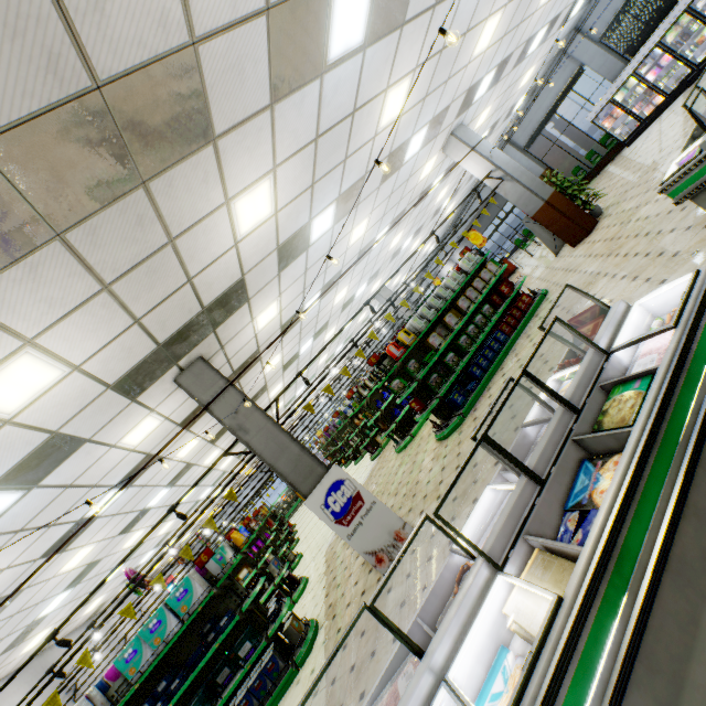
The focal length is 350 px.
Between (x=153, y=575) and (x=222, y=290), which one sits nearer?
(x=222, y=290)

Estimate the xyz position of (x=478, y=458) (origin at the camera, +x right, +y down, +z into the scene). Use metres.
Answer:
(2.01, 1.69, 5.67)

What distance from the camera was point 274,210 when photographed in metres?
5.60

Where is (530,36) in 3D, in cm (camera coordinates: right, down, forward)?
(527, -941, 1051)

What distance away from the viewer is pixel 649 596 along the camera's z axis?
1587 mm

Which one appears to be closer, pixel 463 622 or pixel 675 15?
pixel 463 622

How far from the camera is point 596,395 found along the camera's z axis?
2555 millimetres

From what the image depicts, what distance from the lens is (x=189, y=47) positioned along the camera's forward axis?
2936 mm

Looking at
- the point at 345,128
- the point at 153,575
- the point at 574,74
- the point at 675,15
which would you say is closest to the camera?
the point at 345,128

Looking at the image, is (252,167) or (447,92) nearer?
(252,167)

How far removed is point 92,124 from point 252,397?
10.4m

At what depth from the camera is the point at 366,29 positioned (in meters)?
4.53

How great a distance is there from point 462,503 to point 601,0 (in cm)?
1993

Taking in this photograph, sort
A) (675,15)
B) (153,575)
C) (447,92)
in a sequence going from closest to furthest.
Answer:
(447,92), (675,15), (153,575)

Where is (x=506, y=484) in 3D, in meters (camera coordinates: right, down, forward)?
(1.13, 0.97, 2.59)

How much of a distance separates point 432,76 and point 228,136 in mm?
5298

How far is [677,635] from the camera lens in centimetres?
164

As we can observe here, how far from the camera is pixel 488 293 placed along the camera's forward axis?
9766 millimetres

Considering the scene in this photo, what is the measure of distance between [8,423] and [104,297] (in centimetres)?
186

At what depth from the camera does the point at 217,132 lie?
374cm

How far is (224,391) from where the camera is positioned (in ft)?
22.2

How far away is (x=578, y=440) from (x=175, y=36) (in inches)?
168

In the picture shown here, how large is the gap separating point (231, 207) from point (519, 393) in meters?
5.43
